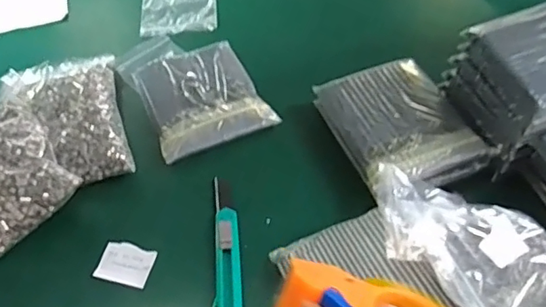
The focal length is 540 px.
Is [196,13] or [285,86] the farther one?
[196,13]

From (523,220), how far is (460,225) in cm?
6.3

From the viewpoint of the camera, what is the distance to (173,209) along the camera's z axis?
69.1cm

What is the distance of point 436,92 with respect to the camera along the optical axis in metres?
0.694

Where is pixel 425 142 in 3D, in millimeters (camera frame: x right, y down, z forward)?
(175, -13, 617)

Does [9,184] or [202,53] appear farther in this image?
[202,53]

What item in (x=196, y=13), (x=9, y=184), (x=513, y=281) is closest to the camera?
(x=513, y=281)

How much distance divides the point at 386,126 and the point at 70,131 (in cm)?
38.9

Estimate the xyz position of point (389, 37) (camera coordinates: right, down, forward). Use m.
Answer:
(0.232, -0.231, 1.069)

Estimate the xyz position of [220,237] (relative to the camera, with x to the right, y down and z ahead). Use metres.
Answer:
(-0.058, 0.093, 0.593)

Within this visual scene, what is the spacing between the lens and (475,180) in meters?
0.634

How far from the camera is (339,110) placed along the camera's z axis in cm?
67.2

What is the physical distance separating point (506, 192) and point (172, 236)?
415 millimetres

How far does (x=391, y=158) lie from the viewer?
60.1cm

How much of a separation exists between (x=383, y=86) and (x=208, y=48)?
0.269 m

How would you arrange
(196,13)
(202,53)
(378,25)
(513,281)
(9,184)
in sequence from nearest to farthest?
(513,281)
(9,184)
(202,53)
(196,13)
(378,25)

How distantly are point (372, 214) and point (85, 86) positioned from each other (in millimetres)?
414

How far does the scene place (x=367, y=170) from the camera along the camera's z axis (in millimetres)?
611

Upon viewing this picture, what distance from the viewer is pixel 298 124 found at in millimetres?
710

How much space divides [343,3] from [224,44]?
1.389 ft

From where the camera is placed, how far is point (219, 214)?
614 millimetres

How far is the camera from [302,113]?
28.37 inches

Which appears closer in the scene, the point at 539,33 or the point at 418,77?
the point at 539,33
